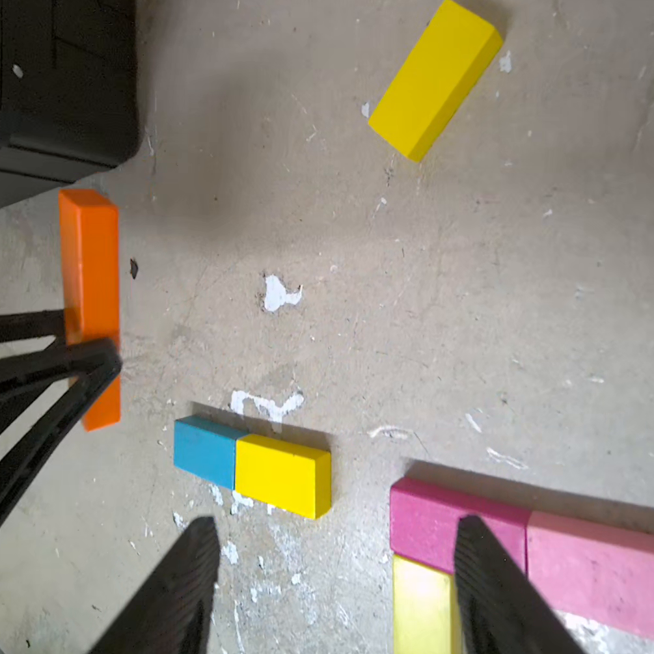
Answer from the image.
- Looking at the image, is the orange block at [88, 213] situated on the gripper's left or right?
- Left.
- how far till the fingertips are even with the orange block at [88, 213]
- Around 3.6 inches.
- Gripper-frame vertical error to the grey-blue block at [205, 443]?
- Down 4.7 inches.
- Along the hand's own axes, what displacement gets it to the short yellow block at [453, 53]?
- Right 2.1 inches, up 3.5 inches, forward 6.1 inches.
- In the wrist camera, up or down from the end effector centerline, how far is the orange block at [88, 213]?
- Up 1.6 inches.
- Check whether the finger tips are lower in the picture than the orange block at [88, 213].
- Yes.
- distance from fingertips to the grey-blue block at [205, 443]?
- Around 8.1 inches.
